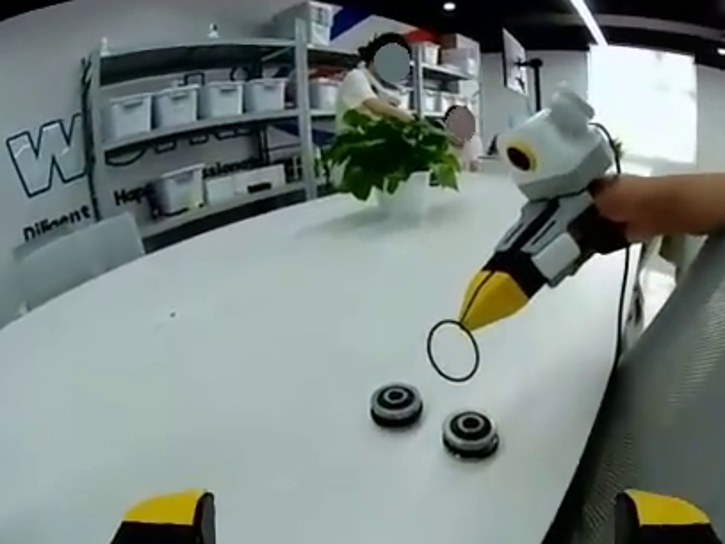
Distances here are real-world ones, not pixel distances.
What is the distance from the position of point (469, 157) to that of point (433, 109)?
1902 mm

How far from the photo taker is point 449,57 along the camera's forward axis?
3943 millimetres

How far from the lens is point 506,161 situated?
27.7cm

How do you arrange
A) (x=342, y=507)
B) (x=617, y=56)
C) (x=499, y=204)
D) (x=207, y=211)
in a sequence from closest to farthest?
(x=342, y=507), (x=499, y=204), (x=207, y=211), (x=617, y=56)

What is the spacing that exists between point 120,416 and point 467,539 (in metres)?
0.37

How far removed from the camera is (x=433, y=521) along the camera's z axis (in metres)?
0.20

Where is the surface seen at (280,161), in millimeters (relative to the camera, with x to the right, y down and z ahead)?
(-686, -905, 2957)

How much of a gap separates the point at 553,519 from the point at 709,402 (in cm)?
13.2

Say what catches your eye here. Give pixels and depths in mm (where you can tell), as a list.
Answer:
- metal wheel (398, 405): 282 mm
- black rubber ring (455, 348)
- white bench (227, 339): 465 mm

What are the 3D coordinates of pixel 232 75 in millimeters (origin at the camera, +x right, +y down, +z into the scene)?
(-1081, -1564, 2592)

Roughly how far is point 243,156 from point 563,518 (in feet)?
10.18

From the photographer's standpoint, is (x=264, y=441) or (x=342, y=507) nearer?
(x=342, y=507)

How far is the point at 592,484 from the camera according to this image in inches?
8.13

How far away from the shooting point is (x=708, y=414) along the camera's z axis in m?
0.15

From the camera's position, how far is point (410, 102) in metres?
3.52

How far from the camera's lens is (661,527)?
5.6 cm

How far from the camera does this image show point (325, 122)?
3113mm

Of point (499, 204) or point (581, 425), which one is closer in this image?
point (581, 425)
